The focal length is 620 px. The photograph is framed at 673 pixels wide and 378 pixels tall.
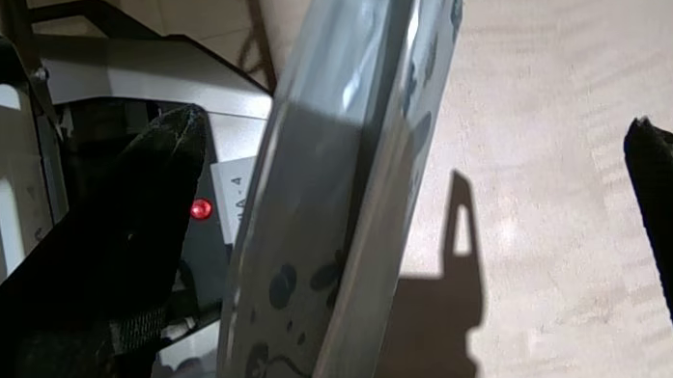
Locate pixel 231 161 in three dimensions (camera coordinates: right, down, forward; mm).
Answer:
(-134, -36, 809)

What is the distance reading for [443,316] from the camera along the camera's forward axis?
284 millimetres

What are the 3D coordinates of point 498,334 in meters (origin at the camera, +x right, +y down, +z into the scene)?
(0.074, 0.066, 0.283)

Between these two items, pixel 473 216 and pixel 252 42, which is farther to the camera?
pixel 252 42

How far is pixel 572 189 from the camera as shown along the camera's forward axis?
0.935ft

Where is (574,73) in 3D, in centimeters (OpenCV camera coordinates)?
(11.3, -5.4, 28.6)

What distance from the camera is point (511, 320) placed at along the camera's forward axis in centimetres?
28.4

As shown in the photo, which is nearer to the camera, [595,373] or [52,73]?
[595,373]

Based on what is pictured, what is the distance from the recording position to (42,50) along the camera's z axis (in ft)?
2.68

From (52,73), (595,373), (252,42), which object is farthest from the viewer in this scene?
(252,42)

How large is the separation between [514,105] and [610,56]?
0.05m

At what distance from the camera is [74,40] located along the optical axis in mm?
823

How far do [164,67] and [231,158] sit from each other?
0.15m

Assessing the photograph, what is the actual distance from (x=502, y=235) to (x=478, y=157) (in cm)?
3.8

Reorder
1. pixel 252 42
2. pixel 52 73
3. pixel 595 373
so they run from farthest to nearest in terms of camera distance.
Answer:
1. pixel 252 42
2. pixel 52 73
3. pixel 595 373

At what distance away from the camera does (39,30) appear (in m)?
0.84

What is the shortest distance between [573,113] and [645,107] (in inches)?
1.39

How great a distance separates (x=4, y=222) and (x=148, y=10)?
30.76 inches

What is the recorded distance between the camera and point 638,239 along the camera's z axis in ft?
0.94

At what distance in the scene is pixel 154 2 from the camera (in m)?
1.08

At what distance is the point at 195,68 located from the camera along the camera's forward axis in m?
0.82

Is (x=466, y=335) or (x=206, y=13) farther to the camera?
(x=206, y=13)

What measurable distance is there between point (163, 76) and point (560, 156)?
0.64m
